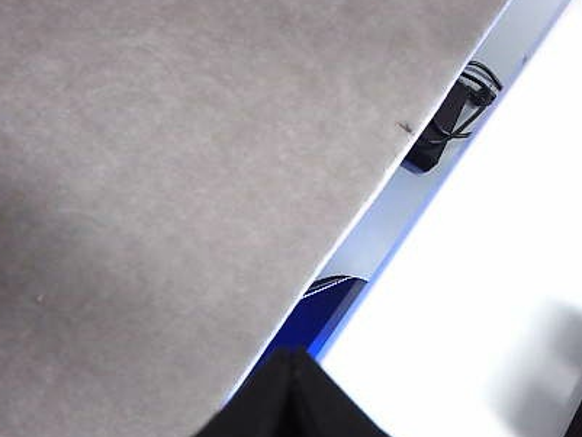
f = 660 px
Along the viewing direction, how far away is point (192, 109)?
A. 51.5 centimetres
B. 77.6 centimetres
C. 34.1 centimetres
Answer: C.
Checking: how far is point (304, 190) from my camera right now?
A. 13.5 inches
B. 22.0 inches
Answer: A.
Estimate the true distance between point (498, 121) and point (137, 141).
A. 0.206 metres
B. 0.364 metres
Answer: A.
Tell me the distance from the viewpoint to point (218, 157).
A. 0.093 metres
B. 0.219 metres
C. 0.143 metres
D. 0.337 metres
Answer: D.
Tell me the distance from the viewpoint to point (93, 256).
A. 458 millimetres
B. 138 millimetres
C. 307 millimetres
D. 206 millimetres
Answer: C.
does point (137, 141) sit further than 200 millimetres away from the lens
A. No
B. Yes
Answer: B.
